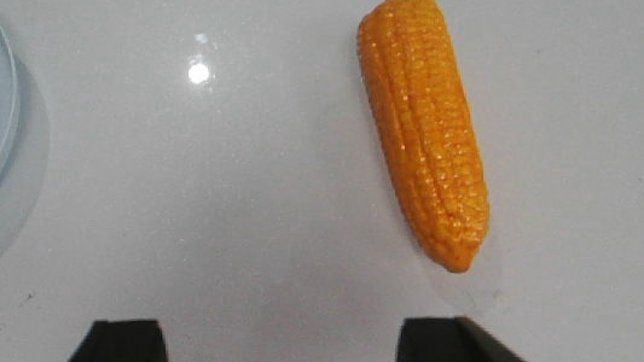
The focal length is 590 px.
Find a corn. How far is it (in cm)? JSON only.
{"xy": [419, 106], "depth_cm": 27.0}
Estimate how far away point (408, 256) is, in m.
0.293
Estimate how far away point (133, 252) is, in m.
0.309
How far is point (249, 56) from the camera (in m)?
0.337
